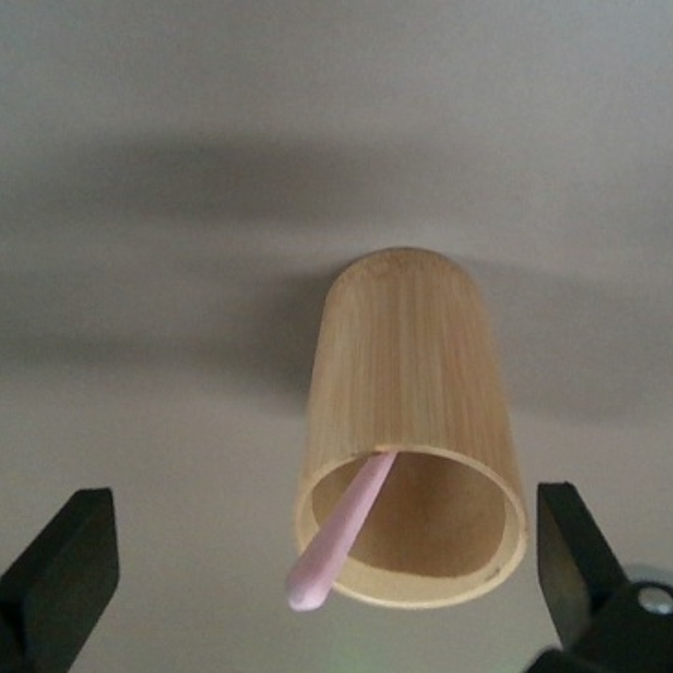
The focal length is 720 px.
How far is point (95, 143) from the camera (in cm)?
30.9
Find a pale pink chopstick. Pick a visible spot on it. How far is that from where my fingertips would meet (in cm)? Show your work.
Where the fingertips would meet: at (329, 492), depth ≈ 16.4 cm
Pale pink chopstick: at (344, 537), depth ≈ 21.3 cm
Ahead = object depth - fingertip depth = 21.3 - 16.4 = 4.9 cm
Right of the fingertips ≈ 0.1 cm
Down from the fingertips ≈ 3.1 cm
Total distance = √(ahead² + right² + down²) = √(4.9² + 0.1² + 3.1²) = 5.8 cm
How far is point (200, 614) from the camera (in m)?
0.47
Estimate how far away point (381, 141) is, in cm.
30.4
